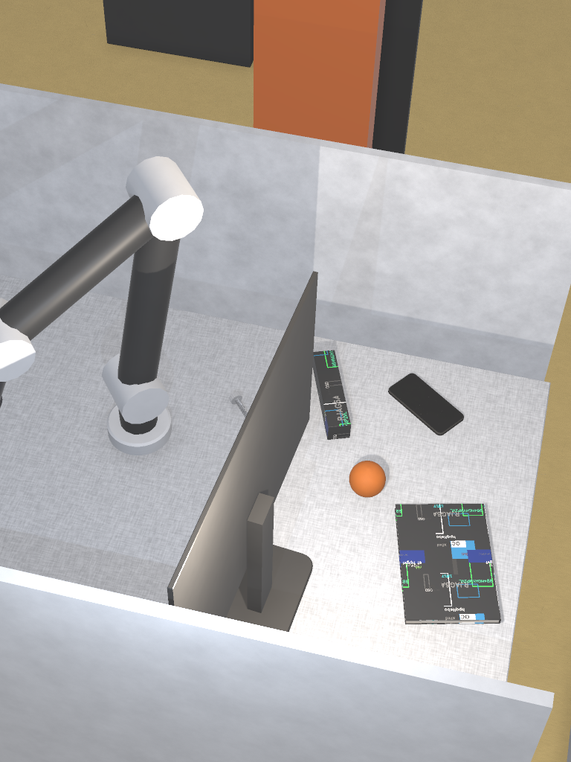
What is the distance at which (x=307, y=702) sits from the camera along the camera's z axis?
65.35 inches

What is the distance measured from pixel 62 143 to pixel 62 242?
0.983 feet

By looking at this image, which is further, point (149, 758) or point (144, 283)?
point (144, 283)

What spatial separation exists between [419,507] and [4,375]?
0.783 meters

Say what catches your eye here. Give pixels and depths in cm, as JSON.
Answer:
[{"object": "bolt", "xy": [237, 400], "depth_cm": 248.5}, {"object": "phone", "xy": [426, 404], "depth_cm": 250.0}]

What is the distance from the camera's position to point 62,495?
2.355 m

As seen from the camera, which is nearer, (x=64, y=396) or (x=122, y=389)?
(x=122, y=389)

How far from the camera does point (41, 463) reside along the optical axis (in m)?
2.400

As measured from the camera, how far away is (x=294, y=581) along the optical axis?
7.348ft

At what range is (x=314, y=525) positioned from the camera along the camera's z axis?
232.6 centimetres

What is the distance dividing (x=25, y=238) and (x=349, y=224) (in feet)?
2.581

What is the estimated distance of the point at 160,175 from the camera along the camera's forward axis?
2.015 m

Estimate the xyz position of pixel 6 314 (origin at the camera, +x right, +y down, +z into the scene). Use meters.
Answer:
(-0.436, -0.104, 2.024)

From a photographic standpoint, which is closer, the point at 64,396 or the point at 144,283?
the point at 144,283

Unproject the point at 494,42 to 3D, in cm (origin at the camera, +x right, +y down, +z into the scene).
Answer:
(74.6, -120.7, 462.0)

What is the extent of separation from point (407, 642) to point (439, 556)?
174mm

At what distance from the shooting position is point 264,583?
2148mm

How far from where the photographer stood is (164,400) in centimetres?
233.8
